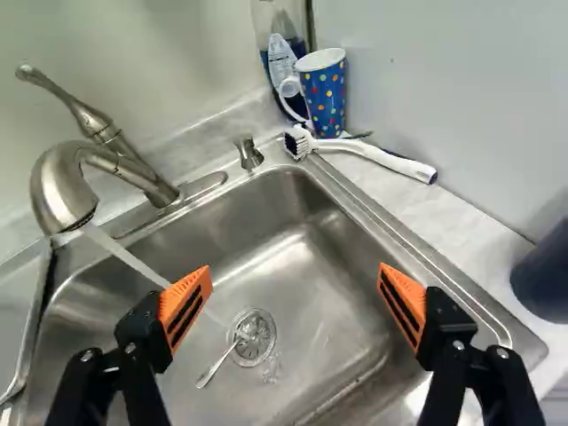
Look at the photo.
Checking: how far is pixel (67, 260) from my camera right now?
The depth is 41.8 centimetres.
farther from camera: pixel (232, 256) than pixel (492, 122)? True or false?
True.
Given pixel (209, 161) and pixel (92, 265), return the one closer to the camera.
pixel (92, 265)
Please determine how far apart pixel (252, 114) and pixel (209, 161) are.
Approximately 15.2 centimetres.
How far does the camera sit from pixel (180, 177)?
It's 49.9 centimetres away.
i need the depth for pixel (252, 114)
Roughly 49.0 centimetres from the viewpoint.
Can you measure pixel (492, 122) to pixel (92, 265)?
My estimate is 65.4 centimetres.
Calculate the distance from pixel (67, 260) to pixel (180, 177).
Looks like 27.6 centimetres.
